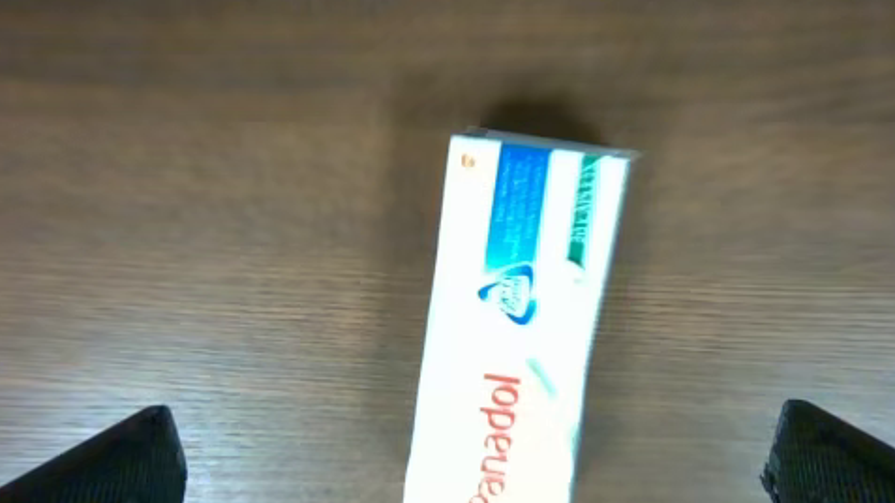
(1) How far is the fingertip position from the white-and-blue Panadol box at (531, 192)? Give it in centimetres. Write numbers in words.
Solution: Nine centimetres.
